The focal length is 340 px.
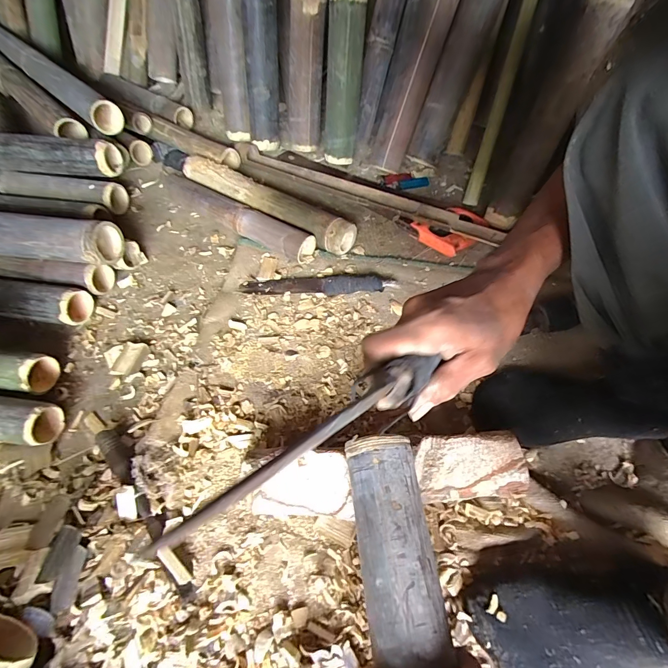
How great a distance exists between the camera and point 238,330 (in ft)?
1.899

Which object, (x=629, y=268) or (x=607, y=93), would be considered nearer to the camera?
(x=607, y=93)

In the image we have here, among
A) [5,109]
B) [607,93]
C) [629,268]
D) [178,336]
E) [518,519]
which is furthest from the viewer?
[5,109]

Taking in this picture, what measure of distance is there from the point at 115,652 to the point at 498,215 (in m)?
0.823

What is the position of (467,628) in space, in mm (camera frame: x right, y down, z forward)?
(141, 311, 364)

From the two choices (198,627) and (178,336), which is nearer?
(198,627)

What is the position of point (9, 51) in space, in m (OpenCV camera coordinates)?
(-0.805, -0.701, 0.856)

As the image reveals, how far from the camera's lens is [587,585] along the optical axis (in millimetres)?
346

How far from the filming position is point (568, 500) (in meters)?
0.423

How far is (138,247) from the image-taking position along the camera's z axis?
66.6 centimetres

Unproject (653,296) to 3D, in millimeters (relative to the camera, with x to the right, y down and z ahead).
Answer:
(242, -29, 261)

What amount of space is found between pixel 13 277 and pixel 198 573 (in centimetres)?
59.3

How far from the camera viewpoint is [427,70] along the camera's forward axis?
26.46 inches

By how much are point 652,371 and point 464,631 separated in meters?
0.324

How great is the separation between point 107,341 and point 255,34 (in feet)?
2.143

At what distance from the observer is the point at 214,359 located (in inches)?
21.71

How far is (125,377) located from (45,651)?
32.4 cm

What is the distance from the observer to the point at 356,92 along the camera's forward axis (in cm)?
71.3

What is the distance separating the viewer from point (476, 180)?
70.0cm

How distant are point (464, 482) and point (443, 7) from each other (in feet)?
2.632

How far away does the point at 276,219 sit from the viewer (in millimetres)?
652

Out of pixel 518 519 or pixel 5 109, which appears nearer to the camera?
pixel 518 519

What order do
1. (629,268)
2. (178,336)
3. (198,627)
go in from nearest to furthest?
1. (629,268)
2. (198,627)
3. (178,336)
